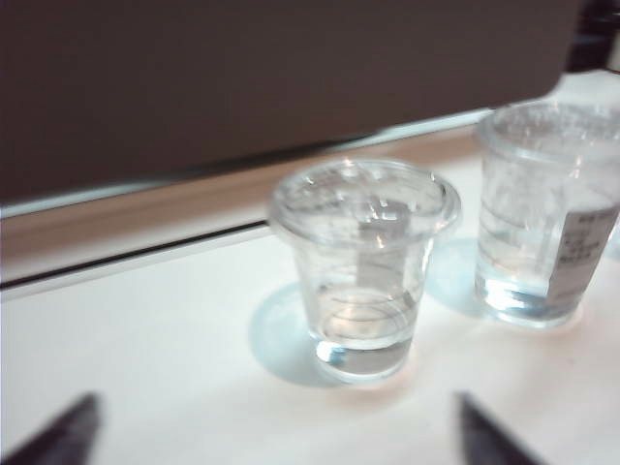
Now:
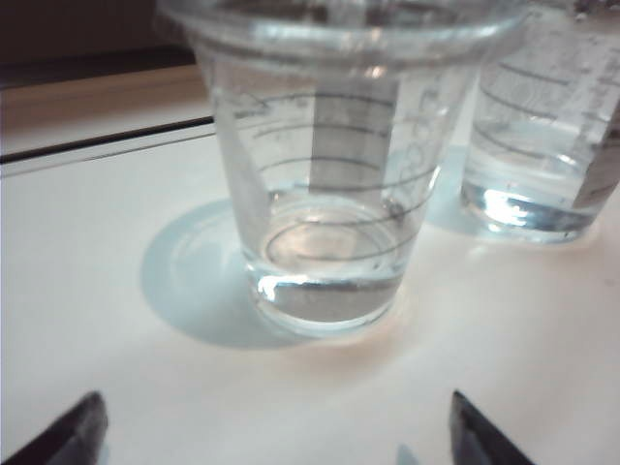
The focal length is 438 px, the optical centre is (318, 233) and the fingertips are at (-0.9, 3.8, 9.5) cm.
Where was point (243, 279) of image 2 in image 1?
[309, 341]
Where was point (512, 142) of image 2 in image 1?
[497, 256]
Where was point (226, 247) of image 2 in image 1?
[300, 317]
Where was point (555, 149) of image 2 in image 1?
[524, 265]
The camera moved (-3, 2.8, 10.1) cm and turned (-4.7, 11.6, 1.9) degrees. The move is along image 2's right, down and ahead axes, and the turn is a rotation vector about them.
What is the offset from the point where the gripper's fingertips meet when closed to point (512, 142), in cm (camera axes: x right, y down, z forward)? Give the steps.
Match in image 1: (497, 256)
Lens distortion: small
Corrected for the turn = (497, 256) rotated by (4.7, -11.6, -1.9) degrees = (400, 215)
Shift in x = 400 − 512 = -112 px
Pixels from centre = 400 − 318 = 82 px
Depth = (focal length × move right − pixels from centre × move ahead) ÷ shift = (438 × (-3) − 82 × 10.1) ÷ (-112) = (-1314 − 828.2) ÷ (-112) = -2142.2 ÷ (-112) = 19.1 cm
Right of the camera = (x − centre x) × depth ÷ focal length = (512 − 318) × 19.1 ÷ 438 = 8.5 cm
Down from the camera = (y − centre y) × depth ÷ focal length = (142 − 233) × 19.1 ÷ 438 = -4.0 cm
From the fingertips = (right, down, depth) − fingertips = (8.5, -4.0, 19.1) − (-0.9, 3.8, 9.5) = (9.4, -7.8, 9.6) cm
Would the fingertips close on that exact spot? no
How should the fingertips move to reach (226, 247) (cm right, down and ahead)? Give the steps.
Match in image 1: (300, 317)
Lens distortion: small
Corrected for the turn = (300, 317) rotated by (4.7, -11.6, -1.9) degrees = (212, 284)
Shift in y = 284 − 247 = 37 px
Pixels from centre = 284 − 233 = 51 px
Depth = (focal length × move down − pixels from centre × move ahead) ÷ shift = (438 × 2.8 − 51 × 10.1) ÷ 37 = (1226.4 − 515.1) ÷ 37 = 711.3 ÷ 37 = 19.2 cm
Right of the camera = (x − centre x) × depth ÷ focal length = (226 − 318) × 19.2 ÷ 438 = -4.0 cm
Down from the camera = (y − centre y) × depth ÷ focal length = (247 − 233) × 19.2 ÷ 438 = 0.6 cm
From the fingertips = (right, down, depth) − fingertips = (-4.0, 0.6, 19.2) − (-0.9, 3.8, 9.5) = (-3.1, -3.2, 9.7) cm
Would the fingertips close on that exact spot? no
